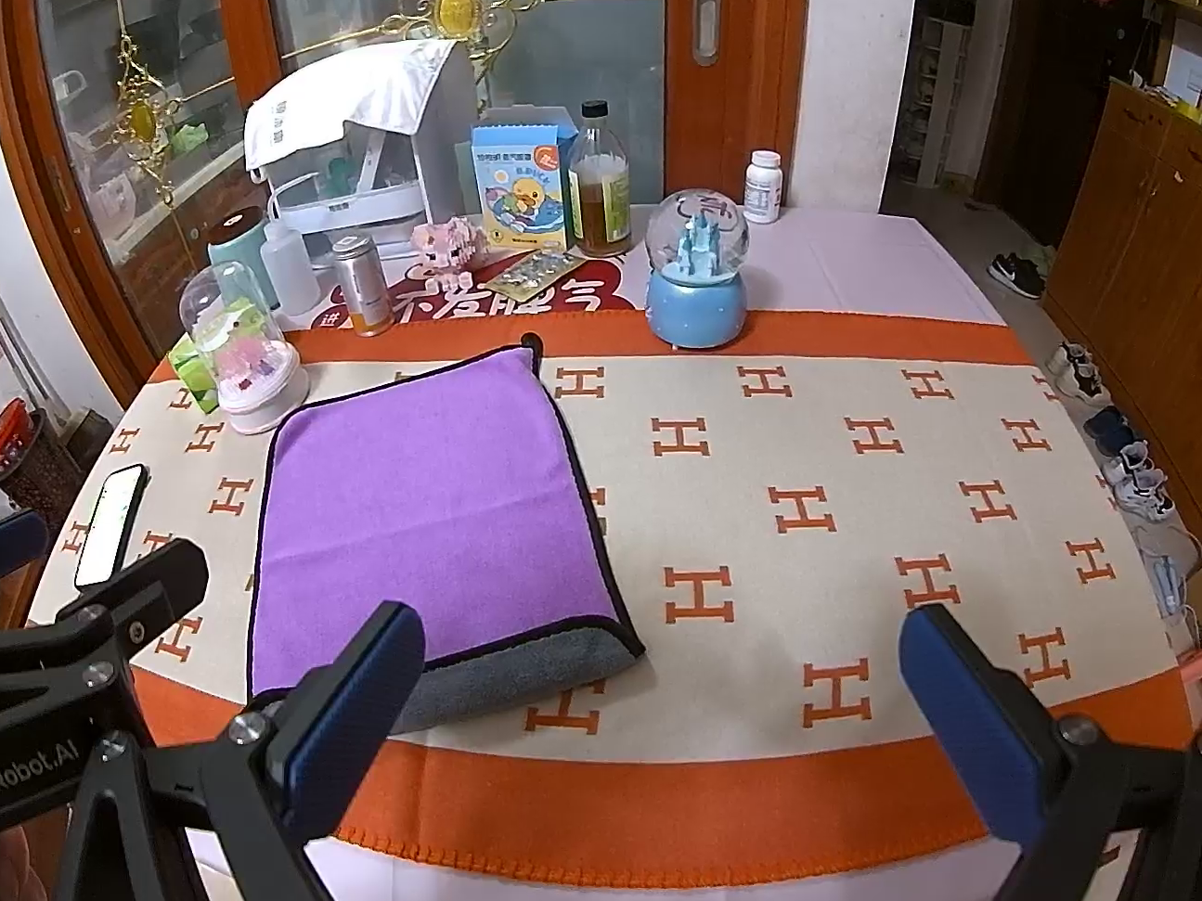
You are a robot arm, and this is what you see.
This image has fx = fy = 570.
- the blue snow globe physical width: 86mm
